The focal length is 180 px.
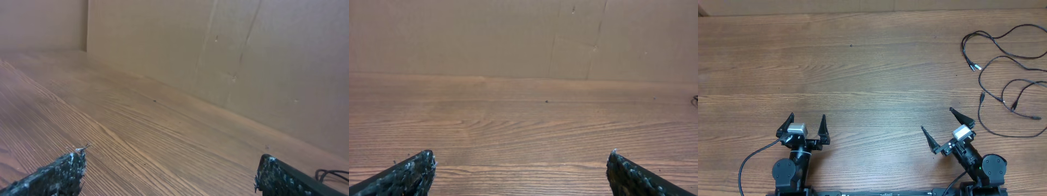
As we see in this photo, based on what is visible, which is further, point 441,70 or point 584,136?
point 441,70

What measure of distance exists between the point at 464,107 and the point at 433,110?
71 mm

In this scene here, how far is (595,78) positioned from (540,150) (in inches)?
17.39

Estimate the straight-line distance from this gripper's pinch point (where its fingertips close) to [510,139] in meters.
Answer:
0.263

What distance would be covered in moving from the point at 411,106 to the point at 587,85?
20.64 inches

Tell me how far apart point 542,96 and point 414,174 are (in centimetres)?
45.7

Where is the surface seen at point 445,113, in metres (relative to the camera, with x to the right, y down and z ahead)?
(-0.181, 0.037, 0.409)

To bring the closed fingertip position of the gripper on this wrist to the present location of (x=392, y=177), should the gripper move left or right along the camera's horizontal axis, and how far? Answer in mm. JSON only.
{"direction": "left", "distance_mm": 48}

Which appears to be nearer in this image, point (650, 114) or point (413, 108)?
point (413, 108)

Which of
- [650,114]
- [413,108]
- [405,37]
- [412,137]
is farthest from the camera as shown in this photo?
[405,37]

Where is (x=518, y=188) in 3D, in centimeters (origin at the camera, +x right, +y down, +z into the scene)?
(-0.9, 13.4, 26.4)

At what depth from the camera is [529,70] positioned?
626 mm

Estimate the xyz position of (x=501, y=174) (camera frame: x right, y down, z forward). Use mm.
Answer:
(-36, 122, 281)

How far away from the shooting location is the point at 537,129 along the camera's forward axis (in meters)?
0.386

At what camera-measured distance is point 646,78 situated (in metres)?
0.680

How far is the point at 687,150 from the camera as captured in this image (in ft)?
1.180

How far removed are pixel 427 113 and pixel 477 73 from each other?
9.79 inches

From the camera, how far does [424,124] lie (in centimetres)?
37.3

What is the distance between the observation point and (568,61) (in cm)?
62.3

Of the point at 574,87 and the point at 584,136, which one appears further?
the point at 574,87

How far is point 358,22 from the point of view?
20.18 inches

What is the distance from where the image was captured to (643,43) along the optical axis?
0.614 m

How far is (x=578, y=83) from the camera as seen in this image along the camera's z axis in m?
0.621

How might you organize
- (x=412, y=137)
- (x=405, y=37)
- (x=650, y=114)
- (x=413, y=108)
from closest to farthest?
(x=412, y=137) → (x=413, y=108) → (x=650, y=114) → (x=405, y=37)

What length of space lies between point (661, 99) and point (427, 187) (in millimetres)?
676

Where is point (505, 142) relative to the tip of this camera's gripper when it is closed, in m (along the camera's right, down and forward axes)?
(-0.034, 0.053, 0.248)

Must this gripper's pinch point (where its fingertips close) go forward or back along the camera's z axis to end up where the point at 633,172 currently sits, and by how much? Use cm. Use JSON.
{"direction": "back", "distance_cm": 2.1}
